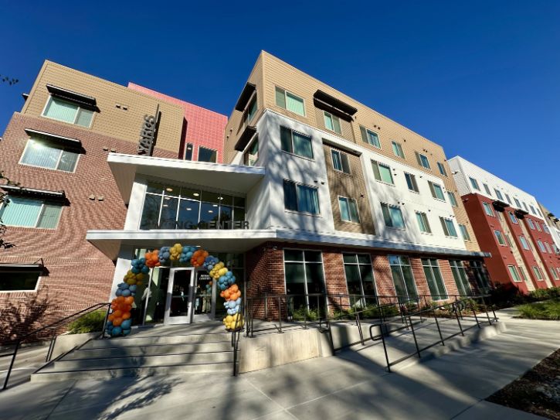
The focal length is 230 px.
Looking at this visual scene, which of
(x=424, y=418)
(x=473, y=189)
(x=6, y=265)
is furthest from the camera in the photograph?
(x=473, y=189)

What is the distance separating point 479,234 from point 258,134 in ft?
87.3

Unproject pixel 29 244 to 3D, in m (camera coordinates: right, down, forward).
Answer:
(-13.30, 1.85, 12.22)

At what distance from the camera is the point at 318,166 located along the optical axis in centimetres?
1420

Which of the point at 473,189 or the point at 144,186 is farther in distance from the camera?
the point at 473,189

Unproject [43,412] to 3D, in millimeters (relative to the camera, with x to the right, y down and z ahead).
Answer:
(-4112, 3521, 4000)

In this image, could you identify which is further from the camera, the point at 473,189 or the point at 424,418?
the point at 473,189

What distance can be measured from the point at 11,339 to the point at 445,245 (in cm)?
2712

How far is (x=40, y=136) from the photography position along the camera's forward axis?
1404 centimetres

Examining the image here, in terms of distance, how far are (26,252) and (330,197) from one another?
1672 cm

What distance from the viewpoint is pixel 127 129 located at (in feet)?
56.5

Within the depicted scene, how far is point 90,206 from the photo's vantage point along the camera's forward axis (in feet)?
46.9

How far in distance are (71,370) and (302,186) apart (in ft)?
36.8

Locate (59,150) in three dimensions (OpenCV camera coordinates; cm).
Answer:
(-1407, -379, 1464)

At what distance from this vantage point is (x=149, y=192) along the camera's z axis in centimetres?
1145

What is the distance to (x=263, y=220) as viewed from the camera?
11688 millimetres

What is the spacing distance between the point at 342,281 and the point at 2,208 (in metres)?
18.3

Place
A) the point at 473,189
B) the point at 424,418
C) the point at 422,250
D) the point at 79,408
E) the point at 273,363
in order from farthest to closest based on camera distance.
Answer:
the point at 473,189 → the point at 422,250 → the point at 273,363 → the point at 79,408 → the point at 424,418

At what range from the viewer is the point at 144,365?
239 inches

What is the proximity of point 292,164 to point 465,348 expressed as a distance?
10.4m

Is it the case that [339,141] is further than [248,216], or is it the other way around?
[339,141]

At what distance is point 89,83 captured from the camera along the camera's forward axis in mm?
16906

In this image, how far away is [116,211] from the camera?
14922mm
